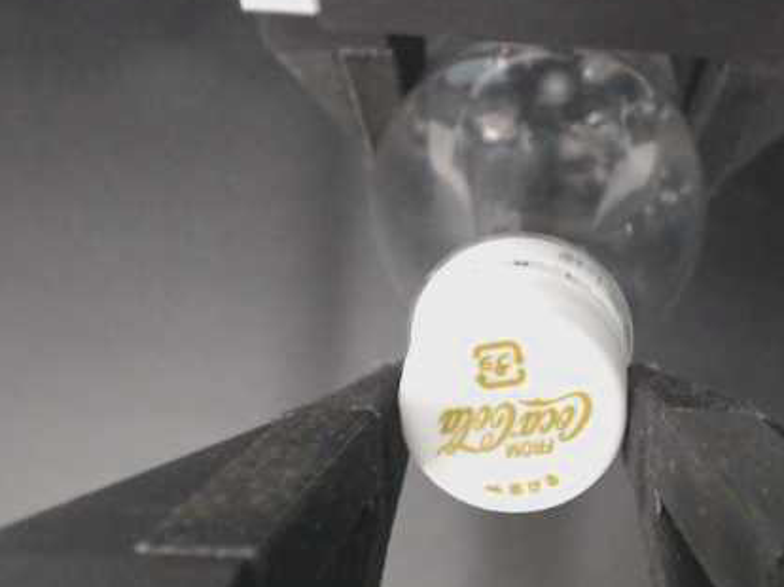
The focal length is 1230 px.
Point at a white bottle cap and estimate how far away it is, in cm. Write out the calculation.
Position in the image: (519, 347)
Endpoints: (504, 509), (526, 236)
Size in pixels = √((526 − 504)² + (509 − 236)²) = 274 px
True size ≈ 4.0 cm
Depth = focal length × true size / size in pixels = 1230 × 4.0 / 274 = 18.0 cm
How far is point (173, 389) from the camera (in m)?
0.389
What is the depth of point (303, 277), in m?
0.371
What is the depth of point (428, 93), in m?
0.227
